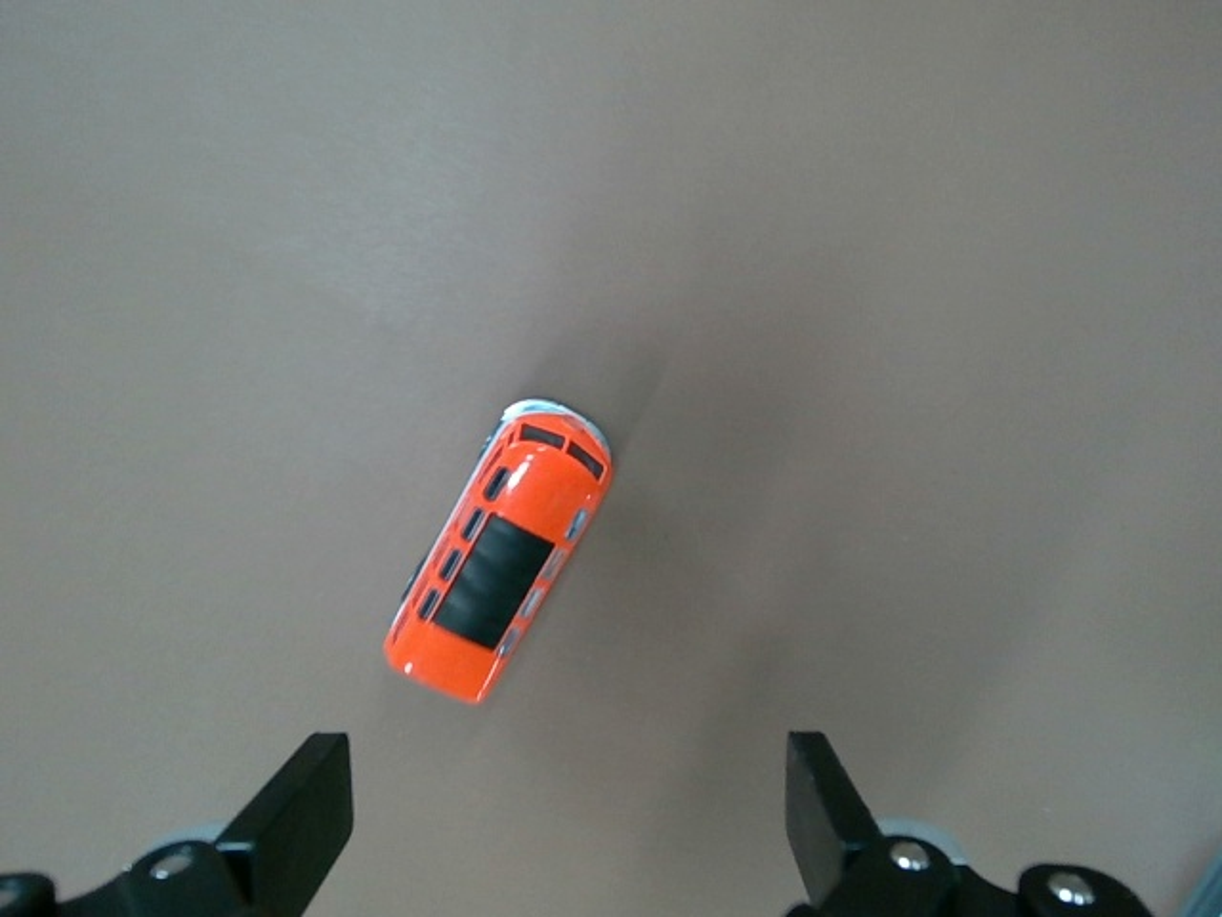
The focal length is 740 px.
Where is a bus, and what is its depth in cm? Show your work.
Position in the image: (503, 577)
Opposite edges: (426, 685), (577, 412)
Apparent size = √((577 − 426)² + (685 − 412)²) = 312 px
Real size ≈ 12.7 cm
Distance = focal length × real size / apparent size = 740 × 12.7 / 312 = 30.1 cm
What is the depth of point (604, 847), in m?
0.373
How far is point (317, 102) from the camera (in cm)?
28.8
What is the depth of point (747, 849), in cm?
38.4
